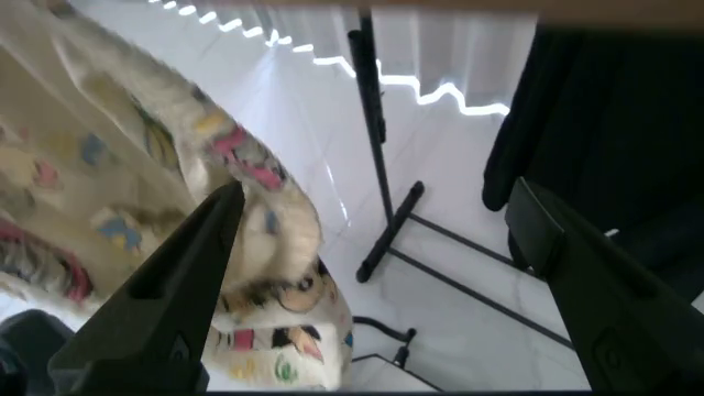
* **distance to the spot at 353,195 minus distance to the spot at 530,321:** 12 inches
* **distance to the spot at 207,33 minus distance to the spot at 690,42:** 63 inches
* **the spot at 537,327 vs the spot at 452,235 nearer camera:** the spot at 537,327
